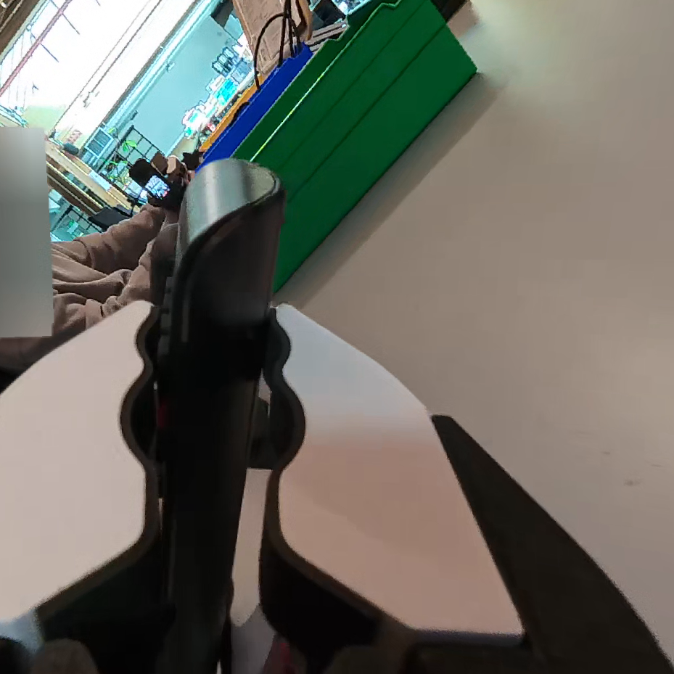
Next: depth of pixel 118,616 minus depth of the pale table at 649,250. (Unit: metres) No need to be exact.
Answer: -0.18
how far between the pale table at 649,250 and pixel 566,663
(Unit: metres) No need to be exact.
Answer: 0.21
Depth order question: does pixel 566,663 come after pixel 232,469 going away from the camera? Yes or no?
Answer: no
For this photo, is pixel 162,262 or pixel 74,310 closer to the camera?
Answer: pixel 162,262
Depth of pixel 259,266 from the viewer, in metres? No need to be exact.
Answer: 0.11
